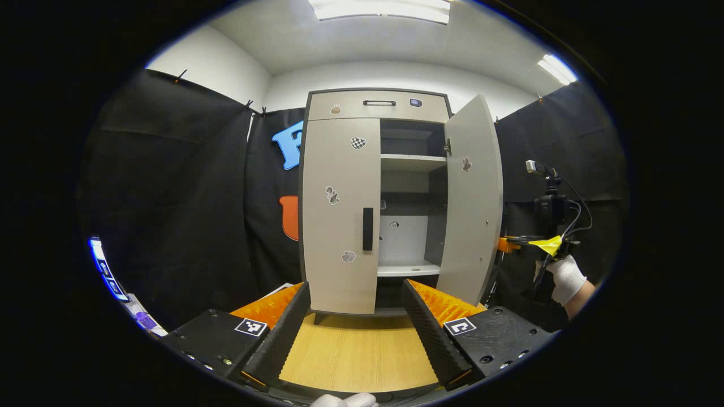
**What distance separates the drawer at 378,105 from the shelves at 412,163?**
About 26.5 centimeters.

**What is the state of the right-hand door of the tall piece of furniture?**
The right-hand door is open.

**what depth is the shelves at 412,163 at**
About 61.9 centimeters.

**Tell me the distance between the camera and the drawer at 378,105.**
About 54.0 centimeters.

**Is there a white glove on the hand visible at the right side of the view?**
Yes, there is.

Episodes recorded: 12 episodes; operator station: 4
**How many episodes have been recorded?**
12 episodes

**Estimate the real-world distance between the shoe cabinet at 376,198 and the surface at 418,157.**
About 21.2 centimeters.

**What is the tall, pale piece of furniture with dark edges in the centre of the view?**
A cabinet

